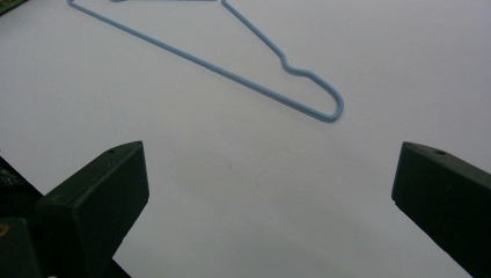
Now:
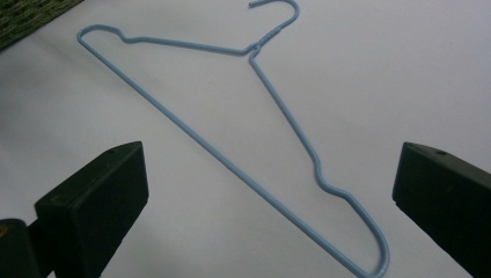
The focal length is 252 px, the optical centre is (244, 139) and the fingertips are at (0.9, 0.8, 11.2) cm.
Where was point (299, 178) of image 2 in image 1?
[270, 69]
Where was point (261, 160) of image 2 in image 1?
[239, 62]
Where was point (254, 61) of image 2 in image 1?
[226, 2]
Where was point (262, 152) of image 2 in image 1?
[239, 57]
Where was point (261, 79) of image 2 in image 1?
[233, 12]
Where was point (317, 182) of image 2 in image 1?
[285, 69]
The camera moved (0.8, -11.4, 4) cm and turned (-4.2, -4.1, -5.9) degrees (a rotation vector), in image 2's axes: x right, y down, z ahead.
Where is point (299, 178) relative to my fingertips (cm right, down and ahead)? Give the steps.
Match in image 1: (270, 69)
Lens distortion: small
Corrected for the turn = (270, 69) rotated by (4.2, 4.1, 5.9) degrees = (298, 52)
Shift in y = 52 − 178 = -126 px
Pixels from centre = 52 − 139 = -87 px
Depth = (focal length × move down − pixels from centre × move ahead) ÷ shift = (252 × (-11.4) − (-87) × 4) ÷ (-126) = (-2872.8 − (-348)) ÷ (-126) = -2524.8 ÷ (-126) = 20.0 cm
Right of the camera = (x − centre x) × depth ÷ focal length = (299 − 244) × 20.0 ÷ 252 = 4.4 cm
Down from the camera = (y − centre y) × depth ÷ focal length = (178 − 139) × 20.0 ÷ 252 = 3.1 cm
From the fingertips = (right, down, depth) − fingertips = (4.4, 3.1, 20.0) − (0.9, 0.8, 11.2) = (3.5, 2.3, 8.8) cm
If I closed now, would that point be between the fingertips? no
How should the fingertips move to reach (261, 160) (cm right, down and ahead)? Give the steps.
Match in image 1: (239, 62)
Lens distortion: small
Corrected for the turn = (239, 62) rotated by (4.2, 4.1, 5.9) degrees = (266, 42)
Shift in y = 42 − 160 = -118 px
Pixels from centre = 42 − 139 = -97 px
Depth = (focal length × move down − pixels from centre × move ahead) ÷ shift = (252 × (-11.4) − (-97) × 4) ÷ (-118) = (-2872.8 − (-388)) ÷ (-118) = -2484.8 ÷ (-118) = 21.1 cm
Right of the camera = (x − centre x) × depth ÷ focal length = (261 − 244) × 21.1 ÷ 252 = 1.4 cm
Down from the camera = (y − centre y) × depth ÷ focal length = (160 − 139) × 21.1 ÷ 252 = 1.8 cm
From the fingertips = (right, down, depth) − fingertips = (1.4, 1.8, 21.1) − (0.9, 0.8, 11.2) = (0.5, 1.0, 9.9) cm
If I closed now, would that point be between the fingertips? no
